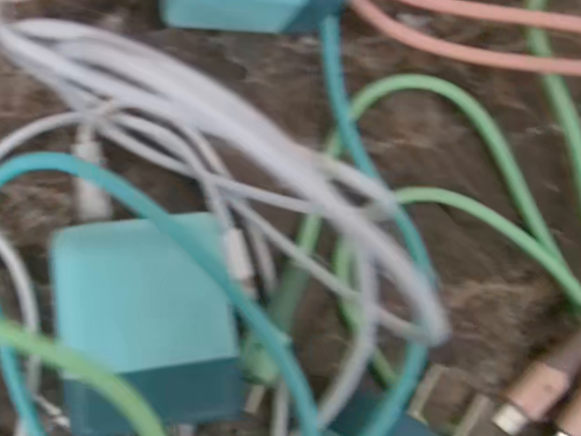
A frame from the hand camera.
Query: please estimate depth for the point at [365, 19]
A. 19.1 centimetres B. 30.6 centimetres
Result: A
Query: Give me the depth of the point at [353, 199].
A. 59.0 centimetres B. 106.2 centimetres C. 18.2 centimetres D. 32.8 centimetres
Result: C
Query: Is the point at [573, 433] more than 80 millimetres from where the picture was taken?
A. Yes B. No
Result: A
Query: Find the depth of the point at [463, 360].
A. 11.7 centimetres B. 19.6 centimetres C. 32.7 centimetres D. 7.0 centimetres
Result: B
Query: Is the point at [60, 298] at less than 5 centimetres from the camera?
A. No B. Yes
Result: A
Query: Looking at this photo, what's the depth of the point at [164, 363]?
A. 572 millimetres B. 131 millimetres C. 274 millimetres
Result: B
